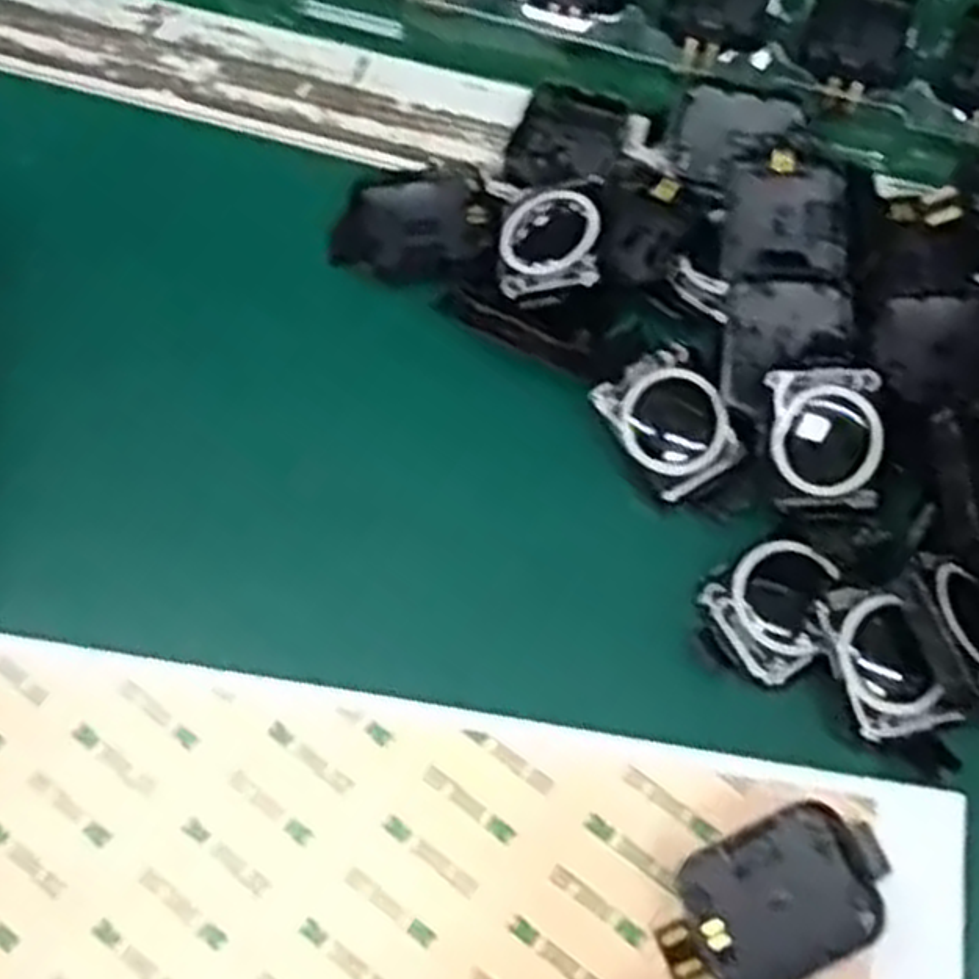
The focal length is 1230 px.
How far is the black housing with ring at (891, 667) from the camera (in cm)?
30.1
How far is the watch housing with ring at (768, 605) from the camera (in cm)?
31.0
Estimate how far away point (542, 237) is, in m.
0.343
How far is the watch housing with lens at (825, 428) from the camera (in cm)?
31.4
